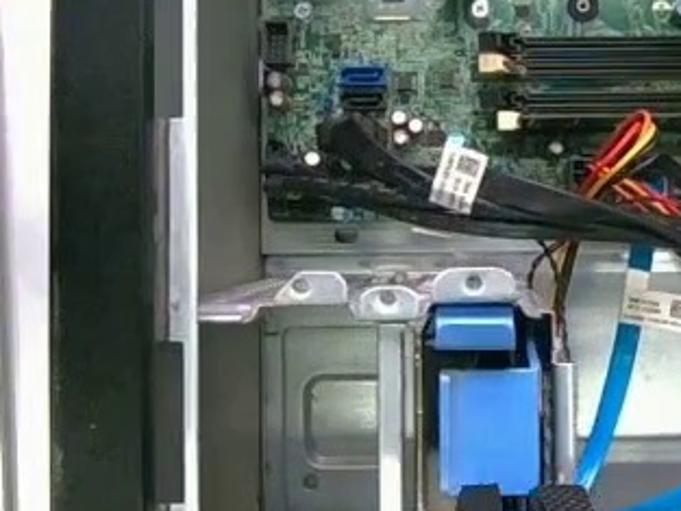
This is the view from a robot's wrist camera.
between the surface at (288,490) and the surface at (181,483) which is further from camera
The surface at (288,490).

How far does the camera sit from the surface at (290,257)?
34.1 centimeters.

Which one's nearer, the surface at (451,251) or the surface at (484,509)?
The surface at (484,509).

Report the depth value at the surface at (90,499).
17.6 centimeters.

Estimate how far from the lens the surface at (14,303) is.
37.0 centimeters.

